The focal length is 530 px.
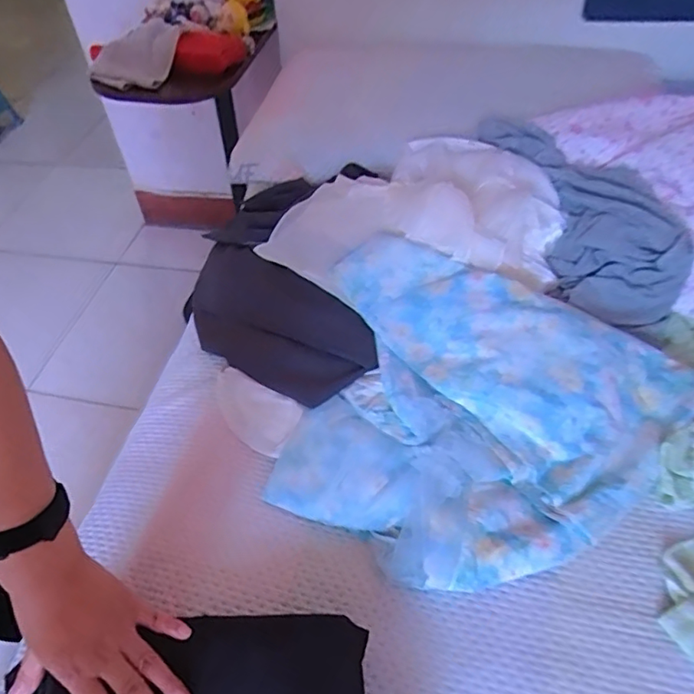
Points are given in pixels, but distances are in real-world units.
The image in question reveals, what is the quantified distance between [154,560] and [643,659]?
0.473 m

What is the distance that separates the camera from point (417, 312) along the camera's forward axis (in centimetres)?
67.2

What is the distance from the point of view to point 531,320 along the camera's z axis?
63.3cm

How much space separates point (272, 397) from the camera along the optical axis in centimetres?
64.8

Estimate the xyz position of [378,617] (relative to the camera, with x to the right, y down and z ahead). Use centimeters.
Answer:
(3.0, 26.2, 49.1)

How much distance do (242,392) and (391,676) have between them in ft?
1.190

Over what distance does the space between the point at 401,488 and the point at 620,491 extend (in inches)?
8.57

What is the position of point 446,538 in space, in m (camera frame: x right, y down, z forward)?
(0.098, 0.192, 0.519)

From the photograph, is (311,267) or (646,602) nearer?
(646,602)

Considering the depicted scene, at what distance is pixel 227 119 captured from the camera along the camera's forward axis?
1423mm

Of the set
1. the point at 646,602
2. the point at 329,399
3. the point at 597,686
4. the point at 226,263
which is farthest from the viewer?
the point at 226,263

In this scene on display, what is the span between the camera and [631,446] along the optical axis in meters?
0.586

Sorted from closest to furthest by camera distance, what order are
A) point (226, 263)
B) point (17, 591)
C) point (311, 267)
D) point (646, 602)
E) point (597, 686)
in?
1. point (17, 591)
2. point (597, 686)
3. point (646, 602)
4. point (311, 267)
5. point (226, 263)

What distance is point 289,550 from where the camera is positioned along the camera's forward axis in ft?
1.761

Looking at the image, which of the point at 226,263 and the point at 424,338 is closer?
the point at 424,338

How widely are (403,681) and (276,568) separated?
15.9 cm

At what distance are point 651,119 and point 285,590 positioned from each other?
76.7 centimetres

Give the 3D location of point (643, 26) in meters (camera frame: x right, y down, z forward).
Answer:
(0.519, -0.559, 1.060)

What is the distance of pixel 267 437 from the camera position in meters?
0.622

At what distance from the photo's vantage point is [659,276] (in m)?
0.686

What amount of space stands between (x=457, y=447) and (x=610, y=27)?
3.195 feet

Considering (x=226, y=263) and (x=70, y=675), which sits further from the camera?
(x=226, y=263)

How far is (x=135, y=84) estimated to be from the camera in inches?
39.37
